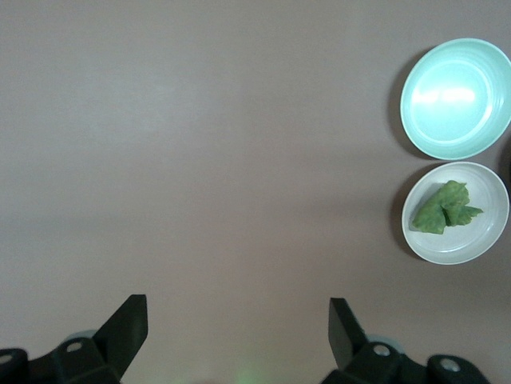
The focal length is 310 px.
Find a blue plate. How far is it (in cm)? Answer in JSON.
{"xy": [457, 90], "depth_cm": 54.2}
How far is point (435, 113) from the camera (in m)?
0.549
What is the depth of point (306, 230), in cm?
60.3
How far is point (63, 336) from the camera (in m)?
0.654
